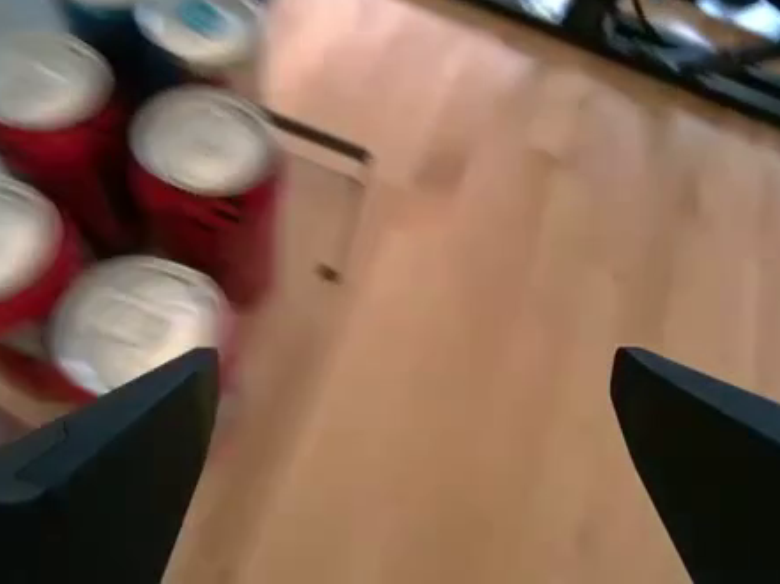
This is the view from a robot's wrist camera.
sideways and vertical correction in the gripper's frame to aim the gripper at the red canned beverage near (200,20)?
Left 0.080 m, up 0.074 m.
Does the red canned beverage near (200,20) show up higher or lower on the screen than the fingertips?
Higher.
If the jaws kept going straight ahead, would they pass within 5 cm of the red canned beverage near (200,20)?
No.
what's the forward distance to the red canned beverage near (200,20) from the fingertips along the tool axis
~0.179 m.
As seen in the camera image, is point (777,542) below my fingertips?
Yes.
